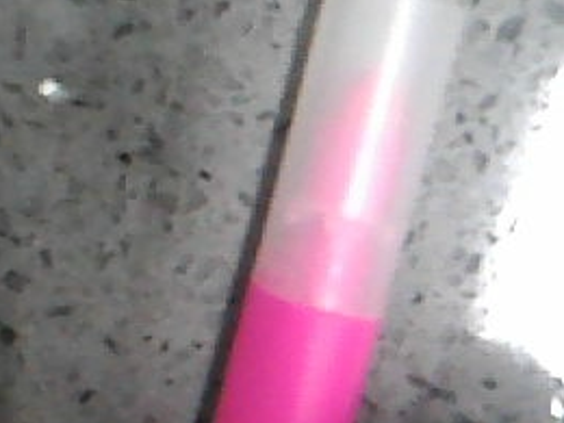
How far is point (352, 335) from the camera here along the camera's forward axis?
0.377ft

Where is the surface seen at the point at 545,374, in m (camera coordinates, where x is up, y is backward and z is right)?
(-0.019, -0.128, 0.031)

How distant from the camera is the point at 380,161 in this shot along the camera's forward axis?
0.114 m

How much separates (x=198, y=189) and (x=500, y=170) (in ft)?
0.116

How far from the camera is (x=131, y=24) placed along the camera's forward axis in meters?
0.126

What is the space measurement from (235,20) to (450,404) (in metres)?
0.052

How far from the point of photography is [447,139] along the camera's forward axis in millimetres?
127

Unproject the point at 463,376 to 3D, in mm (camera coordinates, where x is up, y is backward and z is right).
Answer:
(-20, -128, 21)

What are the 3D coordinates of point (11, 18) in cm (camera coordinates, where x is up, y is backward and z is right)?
(2.3, -12.6, -3.2)

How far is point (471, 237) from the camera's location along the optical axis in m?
0.127

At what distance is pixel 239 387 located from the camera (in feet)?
0.384

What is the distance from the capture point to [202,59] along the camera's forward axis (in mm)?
126

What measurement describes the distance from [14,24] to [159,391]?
1.86 inches

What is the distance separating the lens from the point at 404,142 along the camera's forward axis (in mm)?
115

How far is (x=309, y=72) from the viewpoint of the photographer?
118 mm

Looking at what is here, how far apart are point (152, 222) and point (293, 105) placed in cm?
2.2

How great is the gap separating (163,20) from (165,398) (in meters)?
0.045

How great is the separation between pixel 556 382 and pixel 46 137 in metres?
0.067
